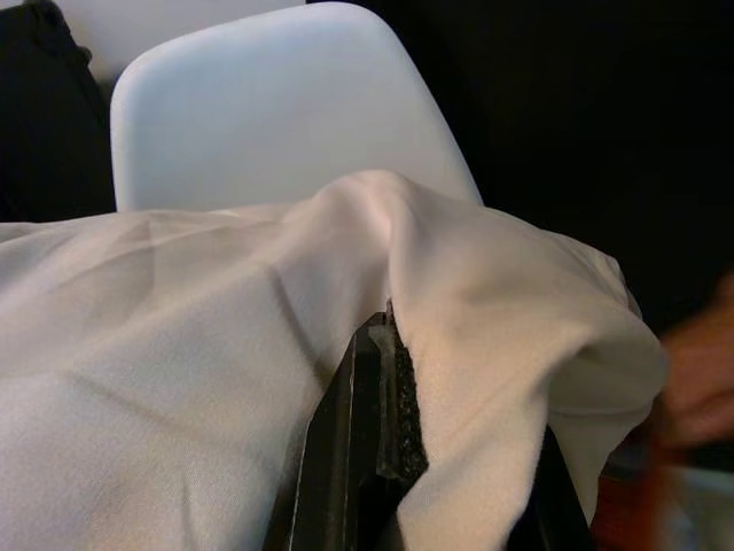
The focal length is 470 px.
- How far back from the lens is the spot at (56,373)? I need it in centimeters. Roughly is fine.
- 8 cm
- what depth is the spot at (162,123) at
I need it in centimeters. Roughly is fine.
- 39 cm
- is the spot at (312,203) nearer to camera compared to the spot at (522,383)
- No
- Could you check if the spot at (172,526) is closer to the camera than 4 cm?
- No
